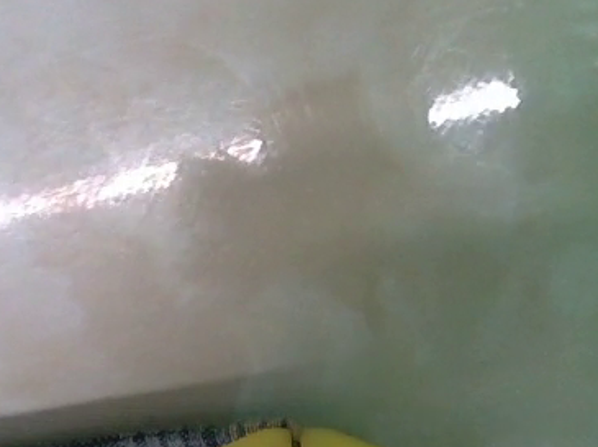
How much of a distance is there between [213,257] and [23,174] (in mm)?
31

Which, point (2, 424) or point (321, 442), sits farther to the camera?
point (2, 424)

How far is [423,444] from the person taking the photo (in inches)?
4.13

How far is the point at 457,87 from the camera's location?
0.288 feet

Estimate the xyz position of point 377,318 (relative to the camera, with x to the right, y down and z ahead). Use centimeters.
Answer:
(1.2, 1.4, 9.9)

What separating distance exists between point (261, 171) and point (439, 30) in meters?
0.03

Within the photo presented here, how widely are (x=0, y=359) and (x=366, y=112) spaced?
7.1 centimetres

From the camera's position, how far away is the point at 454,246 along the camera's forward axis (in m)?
0.10

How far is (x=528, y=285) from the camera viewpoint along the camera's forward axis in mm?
96

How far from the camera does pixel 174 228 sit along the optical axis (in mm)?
96

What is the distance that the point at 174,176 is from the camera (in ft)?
0.31

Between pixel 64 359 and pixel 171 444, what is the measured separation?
0.02 m

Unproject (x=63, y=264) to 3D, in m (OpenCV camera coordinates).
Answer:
(-0.037, 0.006, 0.099)

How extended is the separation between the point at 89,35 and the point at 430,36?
0.05m

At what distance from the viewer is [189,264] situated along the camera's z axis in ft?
0.32

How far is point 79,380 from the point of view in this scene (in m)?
0.10

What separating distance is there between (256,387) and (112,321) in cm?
2.5

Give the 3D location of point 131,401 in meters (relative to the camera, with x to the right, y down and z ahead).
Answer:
(-0.028, 0.029, 0.106)

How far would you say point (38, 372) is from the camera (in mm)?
105
